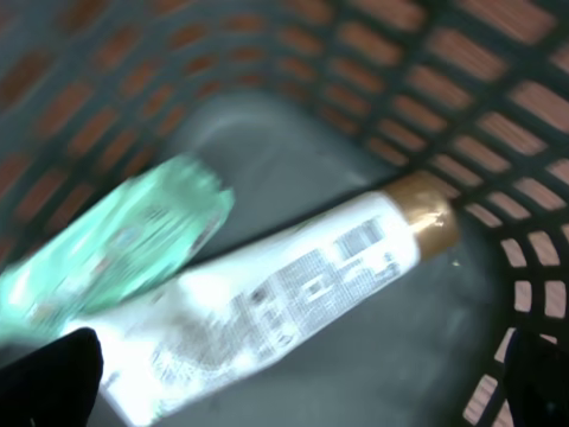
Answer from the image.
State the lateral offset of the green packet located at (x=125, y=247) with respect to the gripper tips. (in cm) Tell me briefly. Close to 9.0 cm to the left.
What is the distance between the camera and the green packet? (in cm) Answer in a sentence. I'd estimate 20.2 cm.
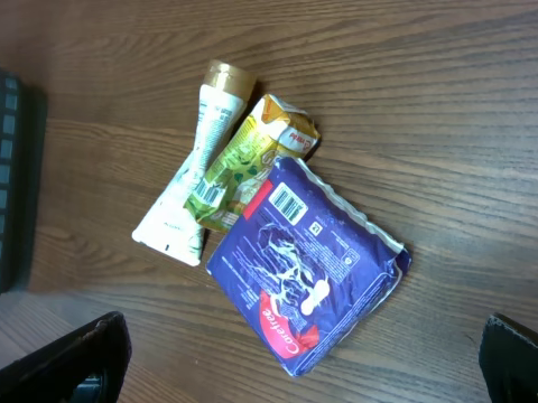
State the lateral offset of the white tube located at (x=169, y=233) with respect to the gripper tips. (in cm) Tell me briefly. Close to 13.6 cm to the left.
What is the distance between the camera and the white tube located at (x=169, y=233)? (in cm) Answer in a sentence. I'd estimate 36.7 cm.
